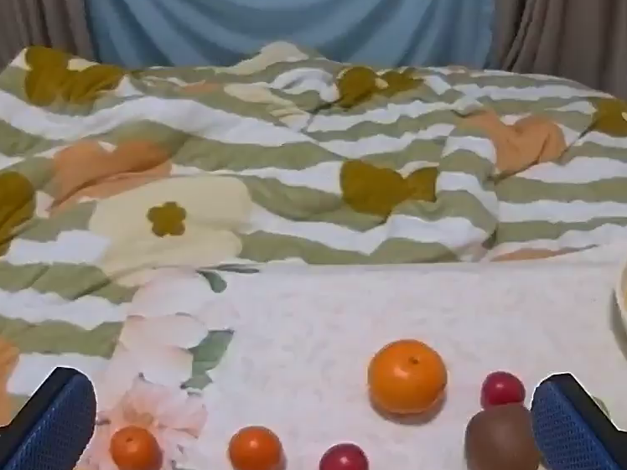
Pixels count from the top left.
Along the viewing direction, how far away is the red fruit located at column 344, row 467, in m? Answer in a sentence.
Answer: The distance between the lens and the red fruit located at column 344, row 467 is 0.313 meters.
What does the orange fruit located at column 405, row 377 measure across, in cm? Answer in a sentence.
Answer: Edge to edge, the orange fruit located at column 405, row 377 spans 5.7 centimeters.
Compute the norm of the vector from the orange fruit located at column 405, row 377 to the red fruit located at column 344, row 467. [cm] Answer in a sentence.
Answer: Going straight from the orange fruit located at column 405, row 377 to the red fruit located at column 344, row 467 covers 7.7 centimeters.
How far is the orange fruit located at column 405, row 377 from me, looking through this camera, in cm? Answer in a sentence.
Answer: The orange fruit located at column 405, row 377 is at a depth of 34.9 centimeters.
